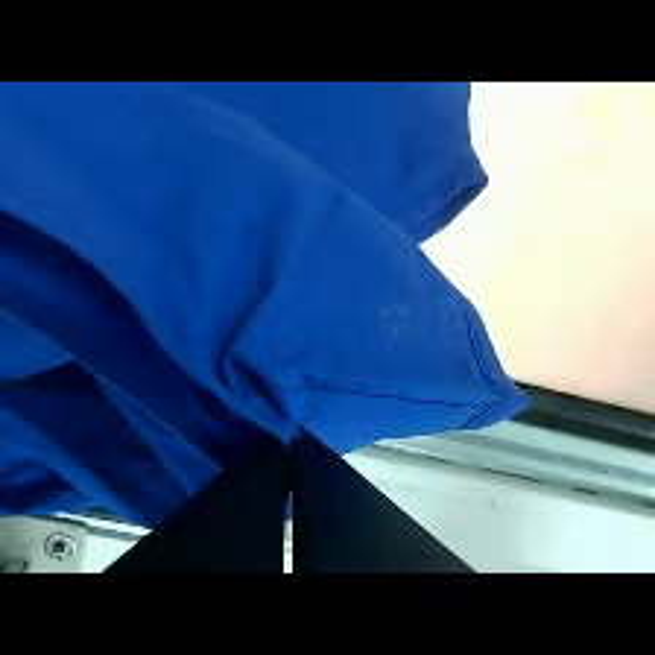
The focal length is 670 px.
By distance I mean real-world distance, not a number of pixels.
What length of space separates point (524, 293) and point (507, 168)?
0.077 meters

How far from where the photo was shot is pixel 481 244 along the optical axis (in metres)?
0.391

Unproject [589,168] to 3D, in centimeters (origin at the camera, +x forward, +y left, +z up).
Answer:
(37.5, -16.9, 10.8)

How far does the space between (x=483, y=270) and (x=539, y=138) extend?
0.253ft

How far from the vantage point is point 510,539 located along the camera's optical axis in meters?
0.475

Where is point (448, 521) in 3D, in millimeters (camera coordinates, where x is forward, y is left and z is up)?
(466, -114, -111)

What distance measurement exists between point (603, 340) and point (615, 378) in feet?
0.097

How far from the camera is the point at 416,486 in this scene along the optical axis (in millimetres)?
454

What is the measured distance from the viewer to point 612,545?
481 mm

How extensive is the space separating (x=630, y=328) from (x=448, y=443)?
13.2cm

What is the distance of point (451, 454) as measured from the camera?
1.475 feet

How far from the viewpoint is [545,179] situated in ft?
1.236

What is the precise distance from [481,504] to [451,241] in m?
0.187

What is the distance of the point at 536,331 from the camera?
0.416 metres

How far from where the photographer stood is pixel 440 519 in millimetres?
465

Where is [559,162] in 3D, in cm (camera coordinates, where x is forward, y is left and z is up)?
(37.3, -15.3, 11.1)

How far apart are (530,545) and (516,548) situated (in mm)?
11

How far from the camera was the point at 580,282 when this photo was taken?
403mm
